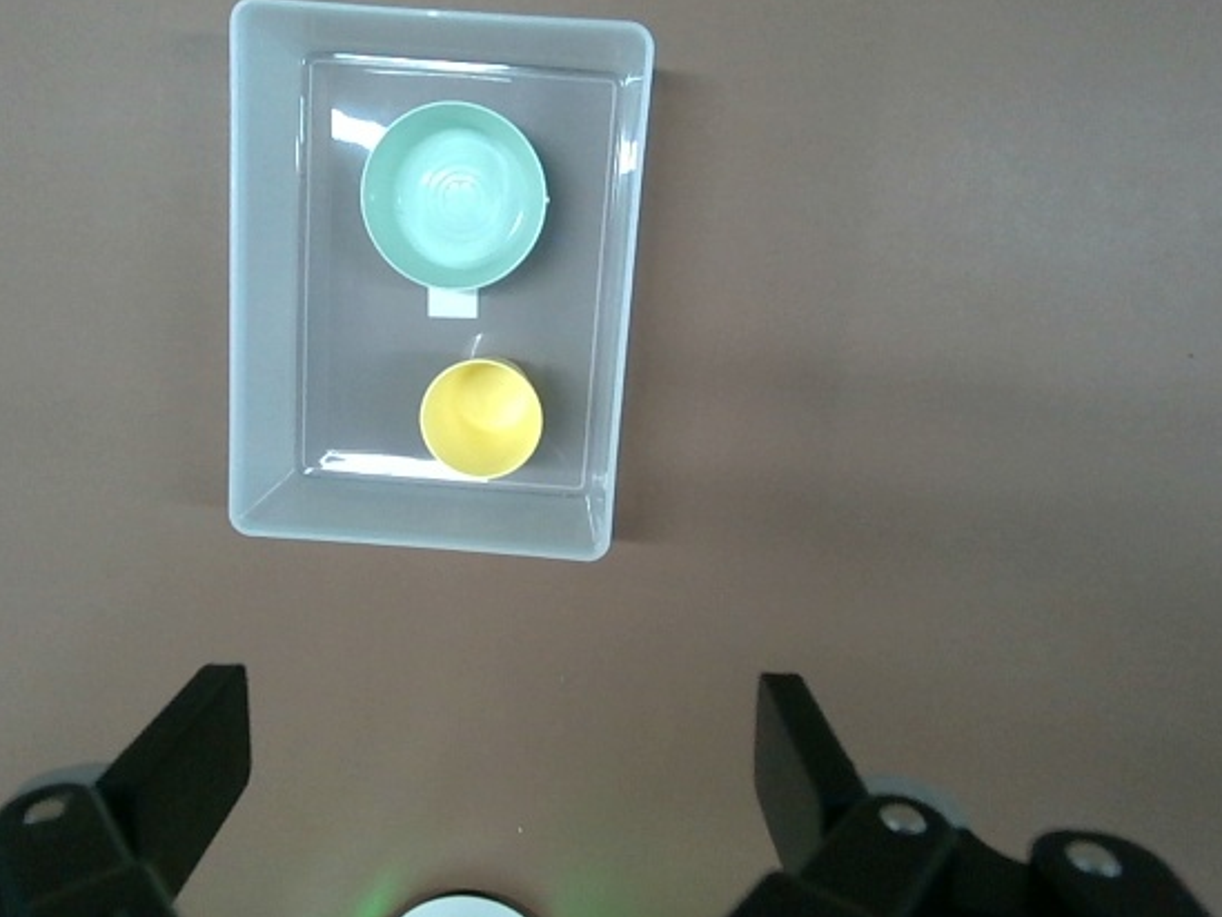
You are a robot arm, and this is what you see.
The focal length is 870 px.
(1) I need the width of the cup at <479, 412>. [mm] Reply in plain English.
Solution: 79 millimetres or so.
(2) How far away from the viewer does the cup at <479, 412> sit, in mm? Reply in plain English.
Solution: About 571 millimetres.
